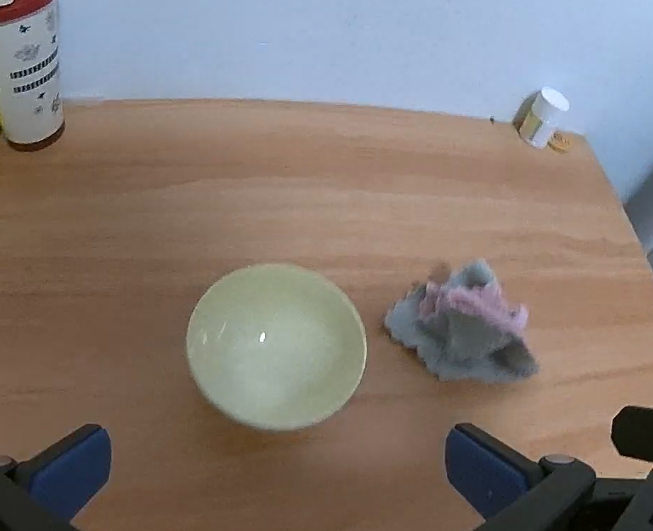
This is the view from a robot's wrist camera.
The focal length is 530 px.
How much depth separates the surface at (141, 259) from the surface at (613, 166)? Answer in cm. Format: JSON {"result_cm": 30.4}
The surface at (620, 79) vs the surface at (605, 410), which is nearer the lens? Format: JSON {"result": "surface at (605, 410)"}
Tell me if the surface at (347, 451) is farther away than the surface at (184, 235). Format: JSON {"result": false}
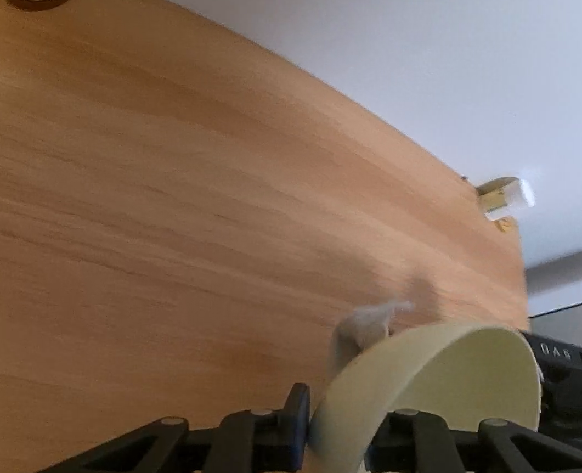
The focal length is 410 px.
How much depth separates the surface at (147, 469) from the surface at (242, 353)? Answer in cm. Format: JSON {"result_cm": 18.8}
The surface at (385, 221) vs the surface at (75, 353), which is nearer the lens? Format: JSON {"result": "surface at (75, 353)"}
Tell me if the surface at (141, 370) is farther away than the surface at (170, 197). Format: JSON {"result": false}
